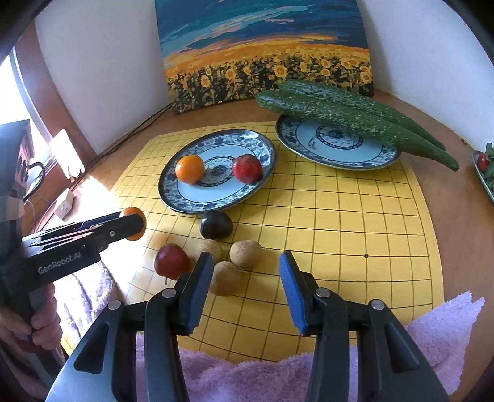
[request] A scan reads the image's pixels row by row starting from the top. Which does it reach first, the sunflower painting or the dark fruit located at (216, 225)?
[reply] the sunflower painting
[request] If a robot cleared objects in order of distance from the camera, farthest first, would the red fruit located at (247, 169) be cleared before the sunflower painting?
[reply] no
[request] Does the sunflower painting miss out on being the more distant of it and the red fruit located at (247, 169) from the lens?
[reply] no
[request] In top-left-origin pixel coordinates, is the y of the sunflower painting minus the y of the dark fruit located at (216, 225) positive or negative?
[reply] negative
